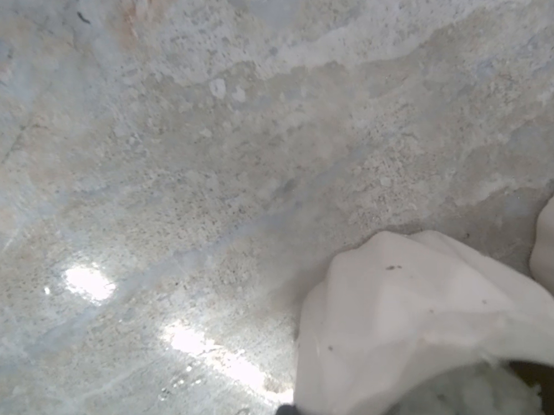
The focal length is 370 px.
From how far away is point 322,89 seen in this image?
135mm

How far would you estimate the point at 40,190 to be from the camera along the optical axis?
0.451 ft

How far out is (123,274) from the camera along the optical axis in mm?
143

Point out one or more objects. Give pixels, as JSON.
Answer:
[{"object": "orange-flowered pot", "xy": [401, 306]}]

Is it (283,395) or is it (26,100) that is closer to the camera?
(26,100)

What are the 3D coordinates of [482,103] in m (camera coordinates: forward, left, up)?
(0.138, -0.081, 0.038)

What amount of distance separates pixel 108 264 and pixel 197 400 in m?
0.061

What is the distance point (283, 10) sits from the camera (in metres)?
0.130

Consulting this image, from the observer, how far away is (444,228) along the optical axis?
5.73 inches

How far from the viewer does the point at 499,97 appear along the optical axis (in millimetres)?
137

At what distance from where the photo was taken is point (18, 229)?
139 millimetres

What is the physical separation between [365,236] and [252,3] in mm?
89

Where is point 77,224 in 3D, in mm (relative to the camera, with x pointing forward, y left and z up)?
(140, 68, -5)

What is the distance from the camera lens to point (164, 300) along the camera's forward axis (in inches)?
5.72

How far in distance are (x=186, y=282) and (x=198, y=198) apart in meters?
0.030

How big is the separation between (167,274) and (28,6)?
0.303 ft

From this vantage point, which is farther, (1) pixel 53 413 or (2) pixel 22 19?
(1) pixel 53 413
